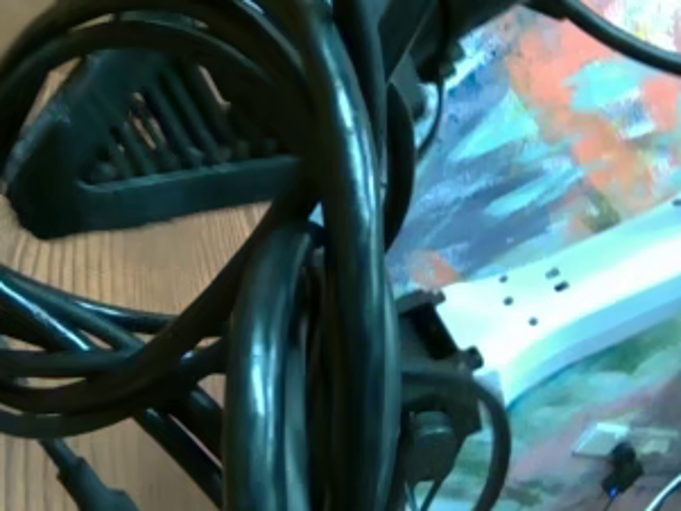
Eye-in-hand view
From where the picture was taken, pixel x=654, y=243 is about 397 millimetres away.
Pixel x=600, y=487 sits 1653 millimetres from the camera.
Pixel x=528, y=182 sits 1084 millimetres from the camera.
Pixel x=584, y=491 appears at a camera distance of 1660 millimetres.
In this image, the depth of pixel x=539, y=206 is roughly 1118 millimetres.
